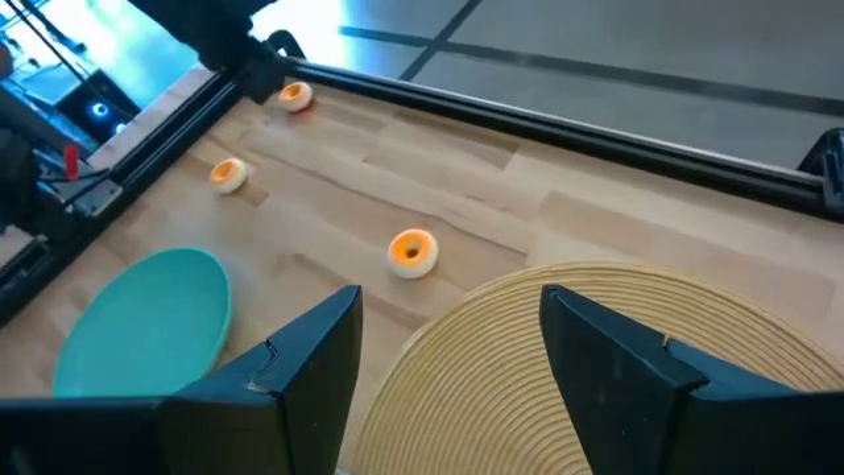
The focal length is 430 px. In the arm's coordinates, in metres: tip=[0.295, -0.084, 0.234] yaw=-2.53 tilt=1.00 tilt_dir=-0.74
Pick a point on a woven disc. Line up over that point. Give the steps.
Woven disc: at (467, 417)
Where the gripper would land: (546, 450)
Error right in the image ≈ -0.055 m
Error up in the image ≈ 0.025 m
Image right, in the arm's axes = (cos(yaw), sin(yaw)) = (cos(-2.53), sin(-2.53)) = (-0.819, -0.574)
Image up, in the arm's axes = (-sin(yaw), cos(yaw)) = (0.574, -0.819)
Move = error right · image right + error up · image up = -0.055 · (-0.819, -0.574) + 0.025 · (0.574, -0.819) = (0.059, 0.011) m
Target = tip + move = (0.295, -0.084) + (0.059, 0.011) = (0.354, -0.073) m
Length of the move = √(0.059² + 0.011²) = 0.060 m
Lined up to begin with (within 0.02 m)? 0.060 ≥ 0.02, so no
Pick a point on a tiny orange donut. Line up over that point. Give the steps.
Tiny orange donut: at (414, 248)
Where the gripper would land: (546, 450)
Error right in the image ≈ -0.092 m
Error up in the image ≈ 0.173 m
Image right, in the arm's axes = (cos(yaw), sin(yaw)) = (cos(-2.53), sin(-2.53)) = (-0.819, -0.574)
Image up, in the arm's axes = (-sin(yaw), cos(yaw)) = (0.574, -0.819)
Move = error right · image right + error up · image up = -0.092 · (-0.819, -0.574) + 0.173 · (0.574, -0.819) = (0.175, -0.089) m
Target = tip + move = (0.295, -0.084) + (0.175, -0.089) = (0.470, -0.173) m
Length of the move = √(0.175² + (-0.089)²) = 0.196 m
Lined up to begin with (within 0.02 m)? 0.196 ≥ 0.02, so no
